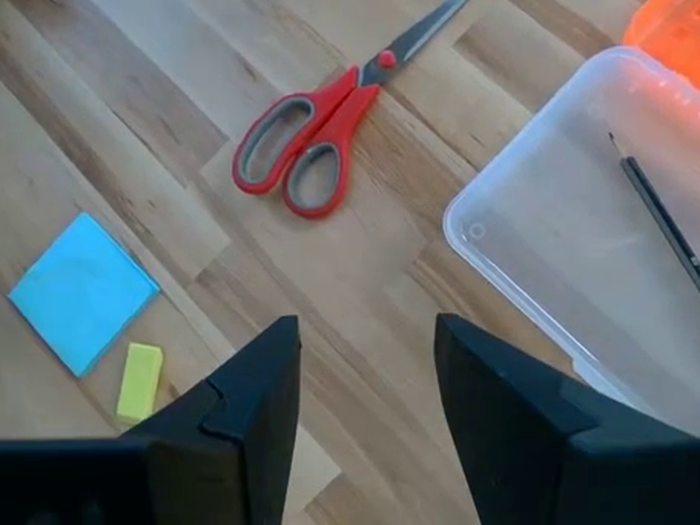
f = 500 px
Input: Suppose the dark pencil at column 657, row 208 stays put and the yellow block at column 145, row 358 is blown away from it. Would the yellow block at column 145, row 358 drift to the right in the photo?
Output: no
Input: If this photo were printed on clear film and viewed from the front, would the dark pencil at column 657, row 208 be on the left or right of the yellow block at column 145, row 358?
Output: right
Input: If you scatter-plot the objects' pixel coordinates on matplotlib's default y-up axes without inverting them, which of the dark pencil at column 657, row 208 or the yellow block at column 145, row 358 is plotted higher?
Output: the yellow block
